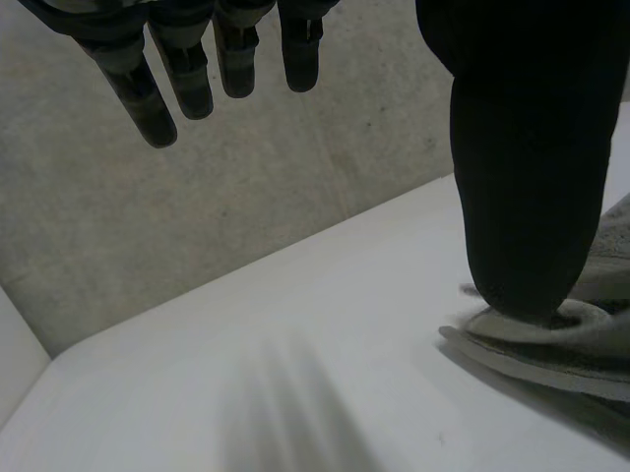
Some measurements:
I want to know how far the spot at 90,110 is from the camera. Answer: The z-distance from the camera to the spot at 90,110 is 0.589 m.
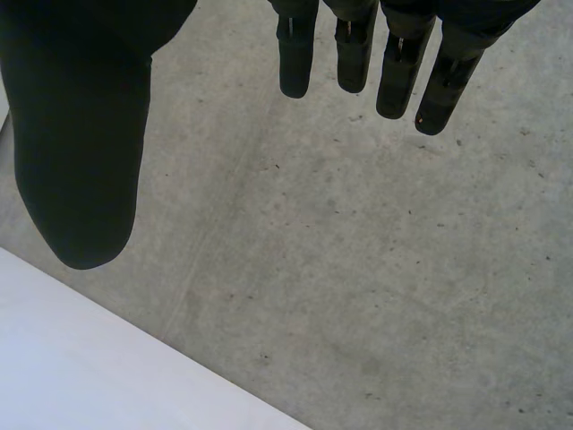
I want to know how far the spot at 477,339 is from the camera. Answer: The z-distance from the camera to the spot at 477,339 is 0.614 m.
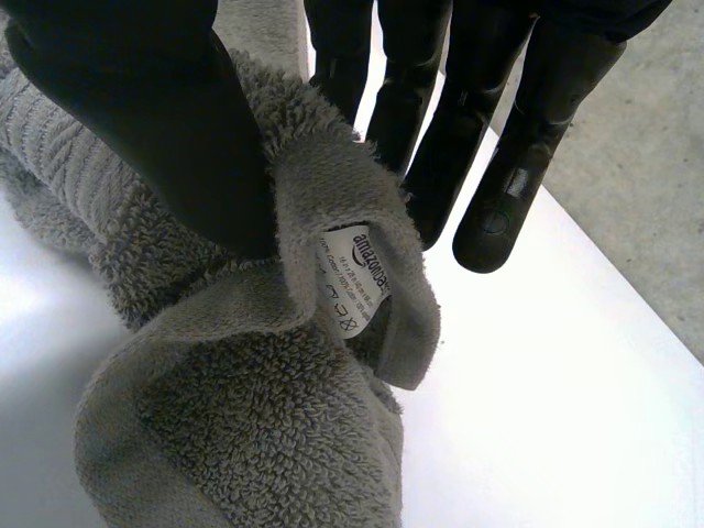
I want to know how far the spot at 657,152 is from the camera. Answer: The z-distance from the camera to the spot at 657,152 is 0.525 m.
